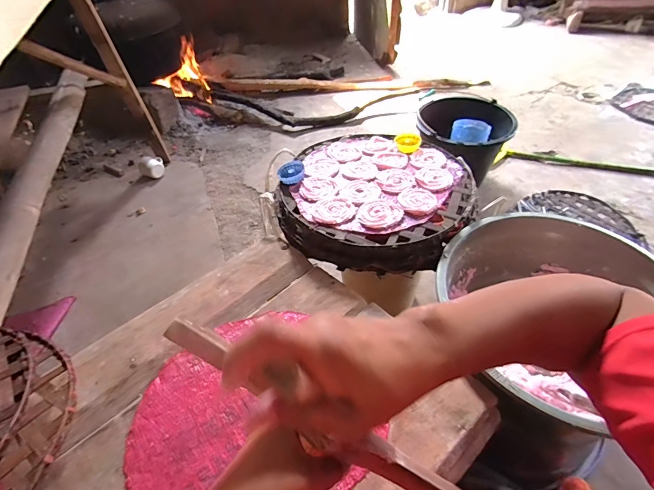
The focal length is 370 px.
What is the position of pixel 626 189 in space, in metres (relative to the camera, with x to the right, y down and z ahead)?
(1.089, -0.202, 1.309)

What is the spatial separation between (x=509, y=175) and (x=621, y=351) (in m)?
1.32

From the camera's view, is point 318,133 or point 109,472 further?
point 318,133

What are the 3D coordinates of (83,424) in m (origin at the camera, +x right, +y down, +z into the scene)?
(-0.348, 0.257, 0.528)

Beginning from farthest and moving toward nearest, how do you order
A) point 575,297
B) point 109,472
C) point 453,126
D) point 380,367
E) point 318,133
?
point 318,133
point 453,126
point 109,472
point 575,297
point 380,367

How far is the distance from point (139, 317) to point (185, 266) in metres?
0.55

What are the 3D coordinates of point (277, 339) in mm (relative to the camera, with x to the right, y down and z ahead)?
(-23, 45, 174)

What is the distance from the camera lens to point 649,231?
3.840 ft

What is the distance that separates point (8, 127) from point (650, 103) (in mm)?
2564

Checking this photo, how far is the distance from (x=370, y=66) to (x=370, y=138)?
150.2cm

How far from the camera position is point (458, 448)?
0.48 m

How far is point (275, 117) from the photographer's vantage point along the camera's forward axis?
173.0cm

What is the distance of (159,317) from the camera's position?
64.5cm

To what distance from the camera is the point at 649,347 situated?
0.847 ft

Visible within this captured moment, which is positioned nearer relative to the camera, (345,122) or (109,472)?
(109,472)

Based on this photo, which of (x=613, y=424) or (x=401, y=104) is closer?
(x=613, y=424)

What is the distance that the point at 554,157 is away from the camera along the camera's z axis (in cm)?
148.6

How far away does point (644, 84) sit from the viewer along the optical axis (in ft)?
5.87

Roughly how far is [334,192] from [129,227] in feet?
2.96

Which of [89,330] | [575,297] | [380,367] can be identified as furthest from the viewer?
[89,330]

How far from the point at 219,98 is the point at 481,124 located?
51.16 inches

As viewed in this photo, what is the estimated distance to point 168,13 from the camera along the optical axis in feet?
5.80

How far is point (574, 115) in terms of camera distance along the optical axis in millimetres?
1691
